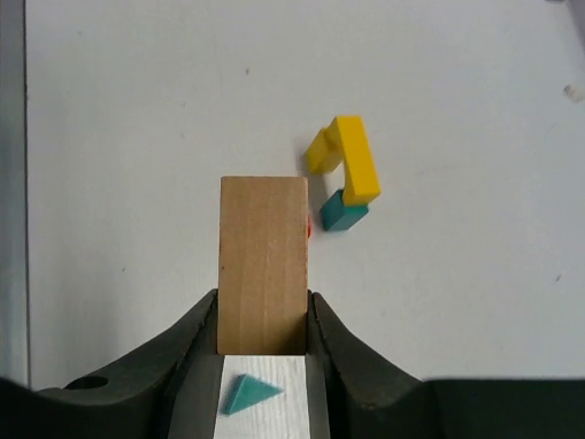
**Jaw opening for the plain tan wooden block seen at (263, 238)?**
Around 2.5 cm, I'd say.

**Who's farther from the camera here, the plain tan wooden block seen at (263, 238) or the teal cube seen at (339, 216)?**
The teal cube is further.

